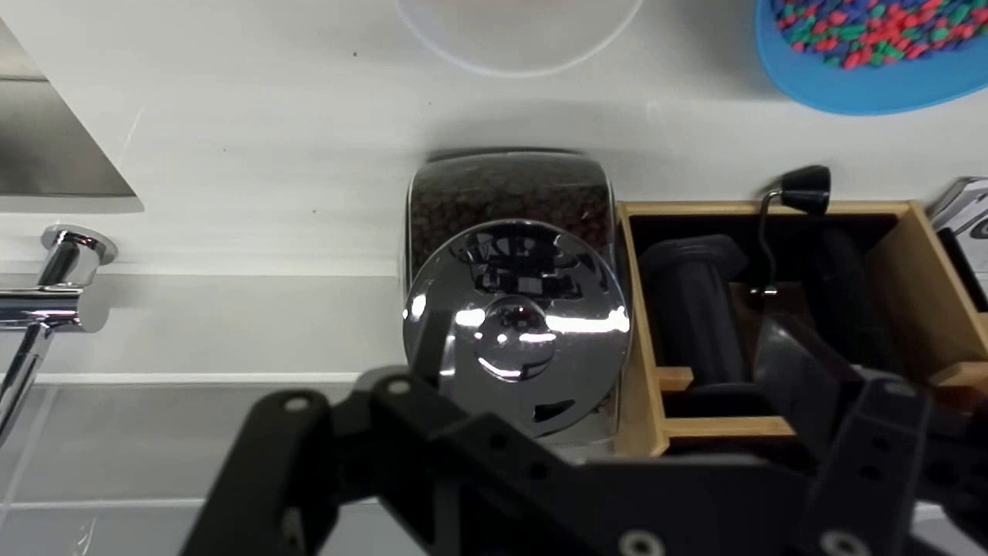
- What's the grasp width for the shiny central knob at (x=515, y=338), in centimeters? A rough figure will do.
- Best guess: 4 centimeters.
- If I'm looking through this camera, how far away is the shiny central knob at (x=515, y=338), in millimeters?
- About 309 millimeters from the camera.
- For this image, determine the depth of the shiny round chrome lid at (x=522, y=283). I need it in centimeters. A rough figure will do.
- Roughly 31 centimeters from the viewpoint.
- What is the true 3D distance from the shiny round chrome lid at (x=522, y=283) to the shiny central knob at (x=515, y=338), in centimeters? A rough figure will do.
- It's about 3 centimeters.
